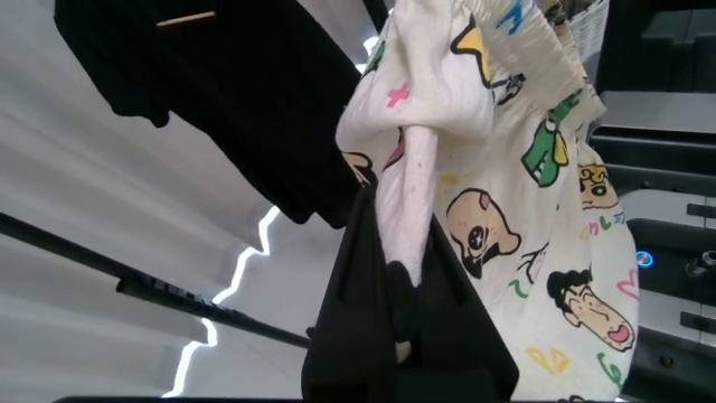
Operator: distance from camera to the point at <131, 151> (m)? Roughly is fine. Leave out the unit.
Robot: 1.21
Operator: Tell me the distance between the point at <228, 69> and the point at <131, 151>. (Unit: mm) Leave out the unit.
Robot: 905
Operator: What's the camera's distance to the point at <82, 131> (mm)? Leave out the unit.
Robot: 1059
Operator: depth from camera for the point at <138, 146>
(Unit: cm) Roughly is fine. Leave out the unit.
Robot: 123
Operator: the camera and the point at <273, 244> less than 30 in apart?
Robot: No
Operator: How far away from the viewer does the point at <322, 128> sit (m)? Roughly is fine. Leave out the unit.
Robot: 0.62
